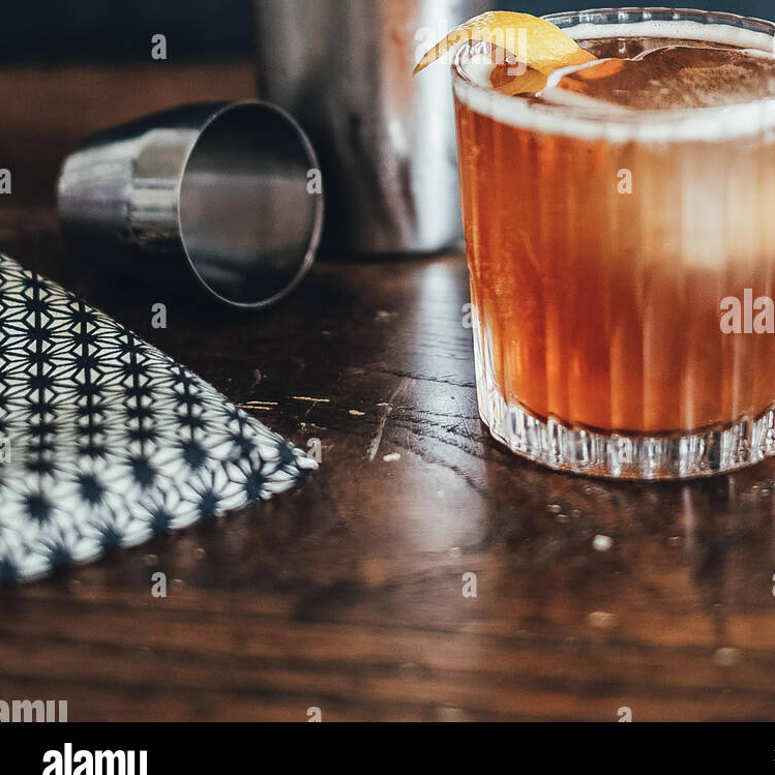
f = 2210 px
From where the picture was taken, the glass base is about 20.5 in away.
